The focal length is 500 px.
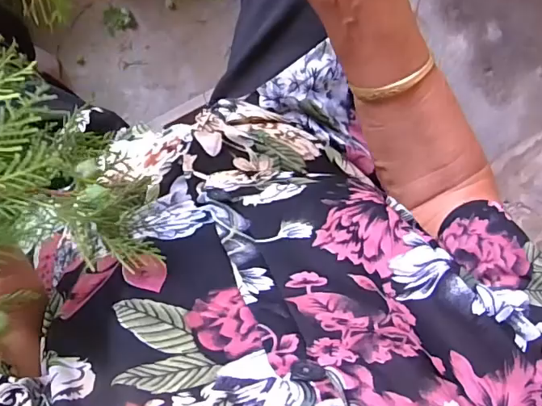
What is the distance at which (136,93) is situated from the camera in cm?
81.5

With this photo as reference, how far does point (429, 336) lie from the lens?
233 millimetres

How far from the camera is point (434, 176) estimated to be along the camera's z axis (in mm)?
329

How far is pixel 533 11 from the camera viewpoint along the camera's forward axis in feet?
2.94

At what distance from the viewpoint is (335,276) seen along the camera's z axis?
9.67 inches

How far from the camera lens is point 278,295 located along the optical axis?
238 millimetres

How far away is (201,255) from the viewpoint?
0.27m
